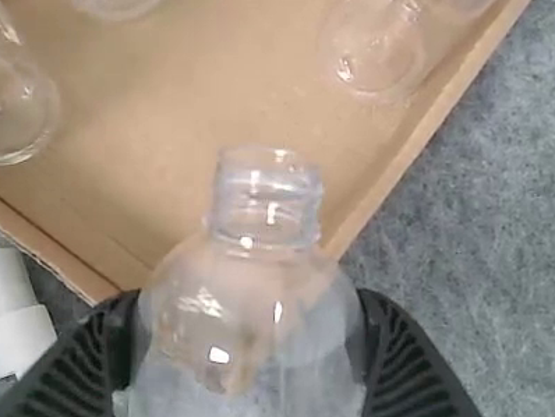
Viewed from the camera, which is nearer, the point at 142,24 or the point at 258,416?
the point at 258,416

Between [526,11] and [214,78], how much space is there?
0.393ft

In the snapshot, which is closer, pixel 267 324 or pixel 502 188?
pixel 267 324

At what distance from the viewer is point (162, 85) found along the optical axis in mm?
220

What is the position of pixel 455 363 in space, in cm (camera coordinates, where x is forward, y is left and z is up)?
(21.2, -6.0, -5.2)

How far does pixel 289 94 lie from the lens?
221 millimetres

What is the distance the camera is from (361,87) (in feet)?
0.727

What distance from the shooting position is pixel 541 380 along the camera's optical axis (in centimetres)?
21.3

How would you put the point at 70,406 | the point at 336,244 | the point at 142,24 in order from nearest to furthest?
1. the point at 70,406
2. the point at 336,244
3. the point at 142,24

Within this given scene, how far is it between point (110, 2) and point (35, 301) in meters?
0.106

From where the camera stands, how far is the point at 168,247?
0.691 feet

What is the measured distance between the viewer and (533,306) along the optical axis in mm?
217

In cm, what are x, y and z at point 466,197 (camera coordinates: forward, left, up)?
(22.3, -6.7, 0.4)

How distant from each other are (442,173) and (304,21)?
0.241ft

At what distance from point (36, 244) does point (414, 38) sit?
0.466 ft

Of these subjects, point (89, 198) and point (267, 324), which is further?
point (89, 198)

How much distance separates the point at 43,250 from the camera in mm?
172

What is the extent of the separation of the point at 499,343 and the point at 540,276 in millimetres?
28

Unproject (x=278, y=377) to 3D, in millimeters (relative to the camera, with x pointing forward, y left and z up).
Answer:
(122, 0, -33)

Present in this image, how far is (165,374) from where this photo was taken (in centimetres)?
12.3

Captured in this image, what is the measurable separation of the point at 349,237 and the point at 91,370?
0.250ft

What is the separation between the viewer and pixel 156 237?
211 millimetres

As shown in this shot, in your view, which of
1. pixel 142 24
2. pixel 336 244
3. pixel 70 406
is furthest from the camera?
pixel 142 24
